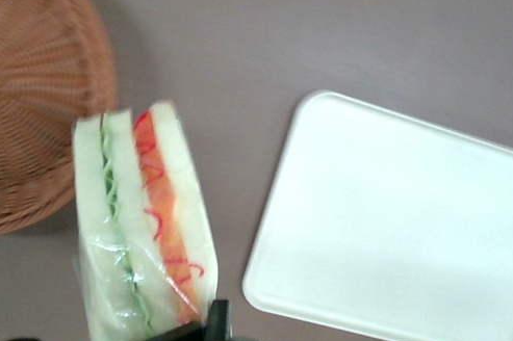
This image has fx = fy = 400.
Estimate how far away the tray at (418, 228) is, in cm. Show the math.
True size ≈ 26.7 cm
Edge pixels: (388, 340), (453, 131)
Apparent size = sqrt((453 - 388)^2 + (340 - 131)^2) = 219 px
Depth = focal length * true size / apparent size = 400 * 26.7 / 219 = 48.8 cm
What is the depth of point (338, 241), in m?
0.47
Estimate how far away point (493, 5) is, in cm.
43.9
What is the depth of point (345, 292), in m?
0.48
